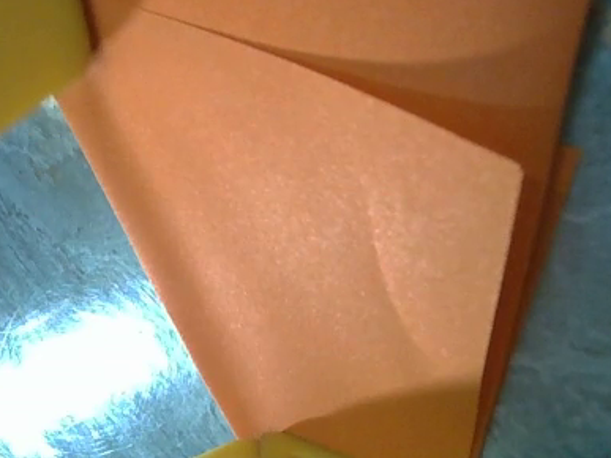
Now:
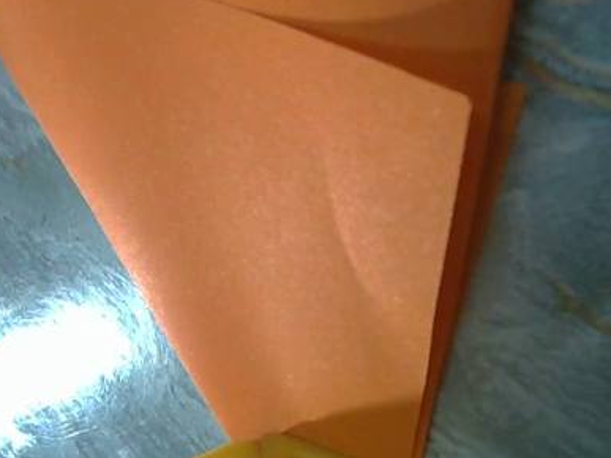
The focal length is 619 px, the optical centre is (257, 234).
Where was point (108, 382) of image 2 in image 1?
[143, 401]
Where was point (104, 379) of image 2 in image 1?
[140, 397]
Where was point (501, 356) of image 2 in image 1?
[595, 388]
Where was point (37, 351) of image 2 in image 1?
[70, 366]
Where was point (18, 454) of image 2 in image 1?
out of view
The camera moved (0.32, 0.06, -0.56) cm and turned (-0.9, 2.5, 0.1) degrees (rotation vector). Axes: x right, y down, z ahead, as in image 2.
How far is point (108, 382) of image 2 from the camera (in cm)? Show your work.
Match in image 1: (143, 401)
Lens distortion: small
With the camera's turn undone = (143, 401) rotated by (0.9, -2.5, -0.1) degrees = (116, 392)
Shift in y = 392 − 382 = 10 px
Pixels from centre = 392 − 234 = 158 px
Depth = (focal length × move down − pixels from centre × move ahead) / shift = (619 × 0.06 − 158 × (-0.56)) / 10 = (37.14 − (-88.48)) / 10 = 125.62 / 10 = 12.6 cm
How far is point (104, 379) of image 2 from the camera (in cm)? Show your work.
Match in image 1: (140, 397)
Lens distortion: small
With the camera's turn undone = (140, 397) rotated by (0.9, -2.5, -0.1) degrees = (113, 388)
Shift in x = 113 − 104 = 9 px, too small to triangulate
Depth by eye ≈ 12.9 cm
